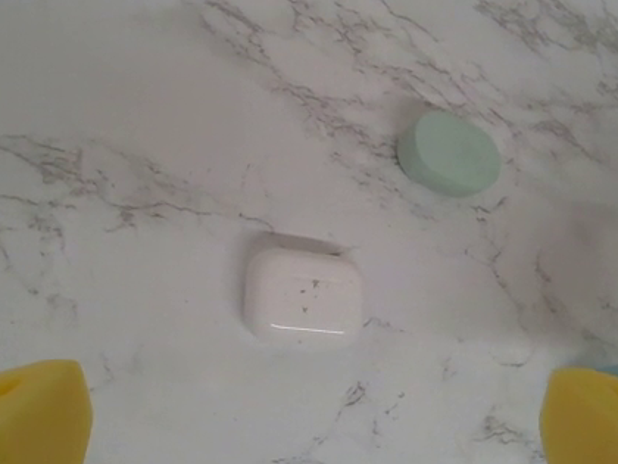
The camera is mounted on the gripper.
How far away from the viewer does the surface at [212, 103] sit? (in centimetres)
Around 29.1cm
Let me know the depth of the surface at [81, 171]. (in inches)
Around 10.1in
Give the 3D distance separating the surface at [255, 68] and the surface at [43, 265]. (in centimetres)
Around 14.6cm
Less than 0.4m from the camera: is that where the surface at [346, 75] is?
Yes
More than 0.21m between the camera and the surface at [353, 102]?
Yes
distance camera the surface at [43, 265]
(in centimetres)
Around 24.2cm
